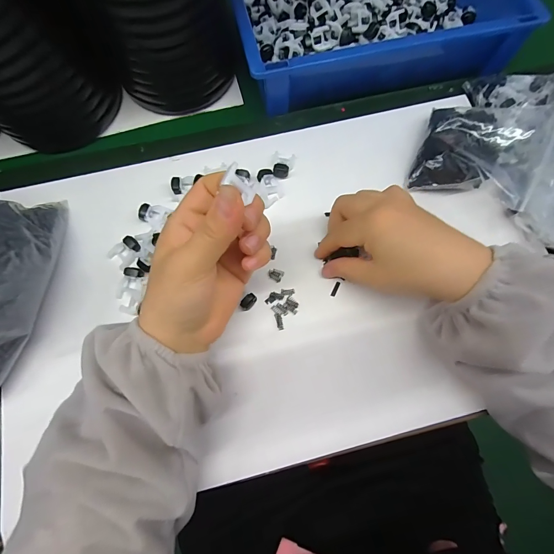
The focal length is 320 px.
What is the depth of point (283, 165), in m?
0.320
